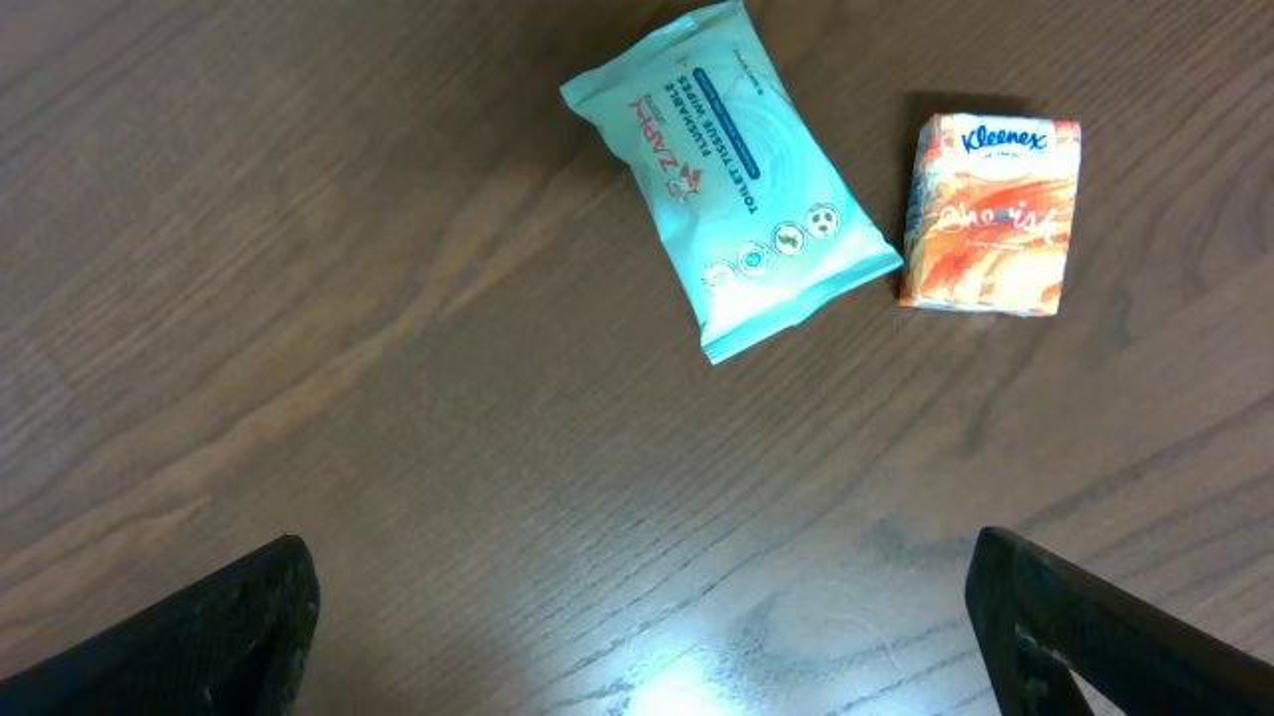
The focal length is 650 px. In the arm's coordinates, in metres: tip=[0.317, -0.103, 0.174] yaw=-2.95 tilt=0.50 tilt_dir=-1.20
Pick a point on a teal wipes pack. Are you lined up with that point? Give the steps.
Teal wipes pack: at (771, 239)
Going straight down, the gripper lands at: (674, 464)
Error right in the picture ~ 0.038 m
Error up in the picture ~ 0.090 m
Picture right, in the arm's axes = (cos(yaw), sin(yaw)) = (cos(-2.95), sin(-2.95)) = (-0.982, -0.190)
Picture up, in the arm's axes = (-sin(yaw), cos(yaw)) = (0.190, -0.982)
Move = error right * picture right + error up * picture up = 0.038 * (-0.982, -0.190) + 0.090 * (0.190, -0.982) = (-0.020, -0.096) m
Target = tip + move = (0.317, -0.103) + (-0.020, -0.096) = (0.297, -0.199) m
Length of the move = sqrt((-0.020)**2 + (-0.096)**2) = 0.098 m
Lined up (within 0.02 m)? 0.098 >= 0.02, so no
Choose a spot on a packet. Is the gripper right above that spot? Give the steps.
Packet: at (998, 162)
Going straight down, the gripper lands at: (674, 464)
Error right in the picture ~ 0.121 m
Error up in the picture ~ 0.117 m
Picture right, in the arm's axes = (cos(yaw), sin(yaw)) = (cos(-2.95), sin(-2.95)) = (-0.982, -0.190)
Picture up, in the arm's axes = (-sin(yaw), cos(yaw)) = (0.190, -0.982)
Move = error right * picture right + error up * picture up = 0.121 * (-0.982, -0.190) + 0.117 * (0.190, -0.982) = (-0.097, -0.138) m
Target = tip + move = (0.317, -0.103) + (-0.097, -0.138) = (0.220, -0.241) m
Length of the move = sqrt((-0.097)**2 + (-0.138)**2) = 0.169 m
Lined up (within 0.02 m)? 0.169 >= 0.02, so no
